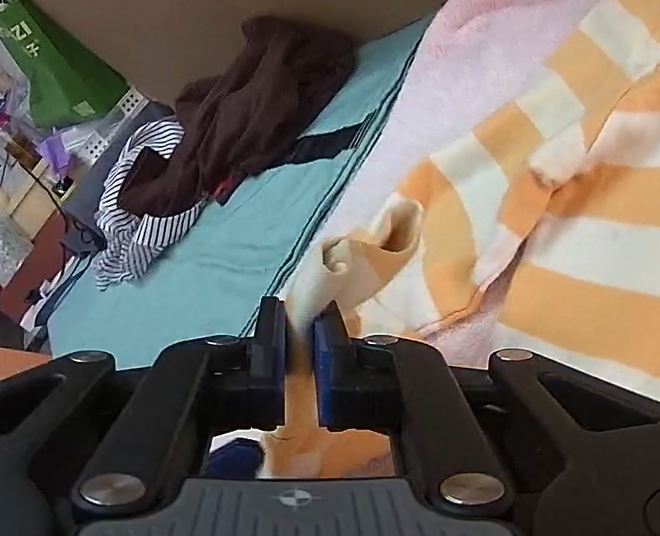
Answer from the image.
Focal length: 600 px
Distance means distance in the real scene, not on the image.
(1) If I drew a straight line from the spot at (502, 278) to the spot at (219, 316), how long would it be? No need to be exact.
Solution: 27 cm.
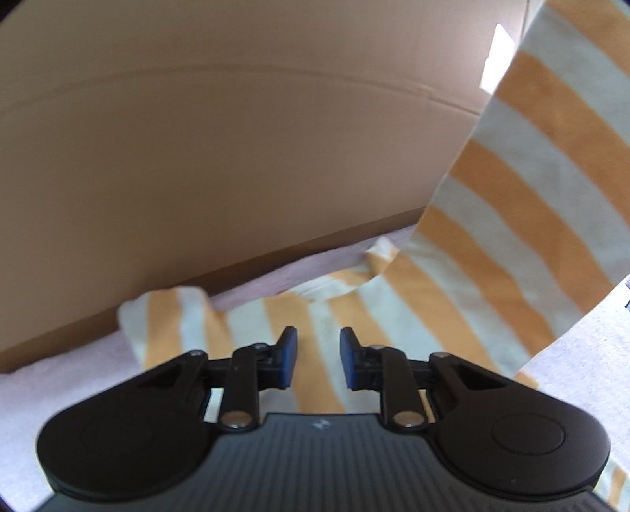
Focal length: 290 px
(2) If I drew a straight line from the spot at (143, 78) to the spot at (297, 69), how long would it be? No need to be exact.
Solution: 8 cm.
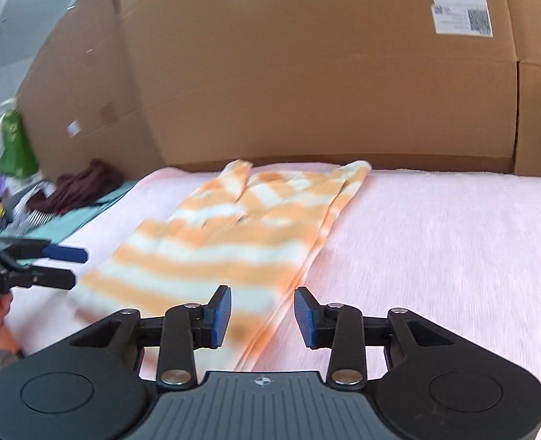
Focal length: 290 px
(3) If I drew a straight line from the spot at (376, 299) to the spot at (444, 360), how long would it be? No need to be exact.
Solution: 17 cm.
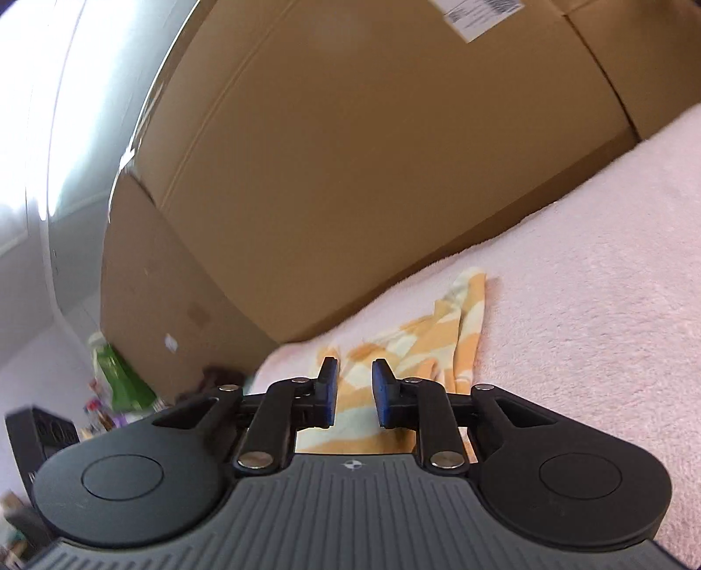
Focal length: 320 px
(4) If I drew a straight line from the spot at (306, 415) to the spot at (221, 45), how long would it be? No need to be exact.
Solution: 47 cm.
